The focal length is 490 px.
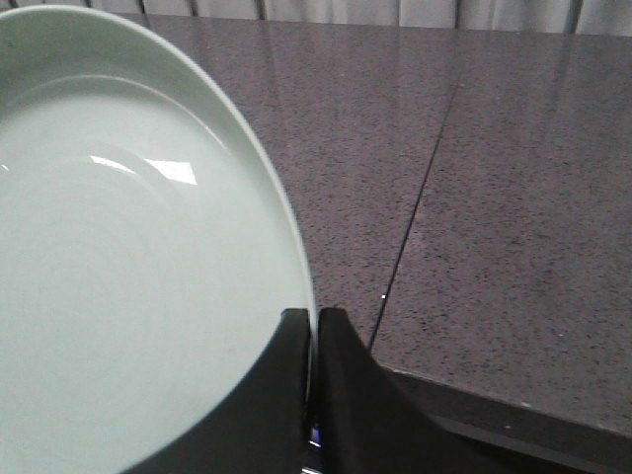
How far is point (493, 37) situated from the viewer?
73.0 cm

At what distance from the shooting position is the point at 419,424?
0.07m

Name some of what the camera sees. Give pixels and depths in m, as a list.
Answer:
- plate (118, 276): 0.153 m

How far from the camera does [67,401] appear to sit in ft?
0.50

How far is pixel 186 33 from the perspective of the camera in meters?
0.87

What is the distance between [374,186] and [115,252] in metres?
0.34

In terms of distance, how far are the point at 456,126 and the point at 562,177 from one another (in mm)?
150

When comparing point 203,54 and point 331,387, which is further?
point 203,54

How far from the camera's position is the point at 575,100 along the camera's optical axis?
1.772 feet

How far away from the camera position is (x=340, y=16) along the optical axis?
841 millimetres

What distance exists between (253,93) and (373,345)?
1.396 feet

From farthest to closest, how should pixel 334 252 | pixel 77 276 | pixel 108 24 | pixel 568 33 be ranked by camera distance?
pixel 568 33 > pixel 334 252 > pixel 77 276 > pixel 108 24

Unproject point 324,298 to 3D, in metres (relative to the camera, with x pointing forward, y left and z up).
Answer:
(0.365, -0.009, -0.058)

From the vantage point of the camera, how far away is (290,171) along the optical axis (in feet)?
1.64

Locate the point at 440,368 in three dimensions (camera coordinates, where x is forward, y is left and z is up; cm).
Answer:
(31.2, -8.2, -9.4)

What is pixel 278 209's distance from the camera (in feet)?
0.47

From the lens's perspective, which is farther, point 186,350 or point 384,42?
point 384,42

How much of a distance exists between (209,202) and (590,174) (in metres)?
0.38
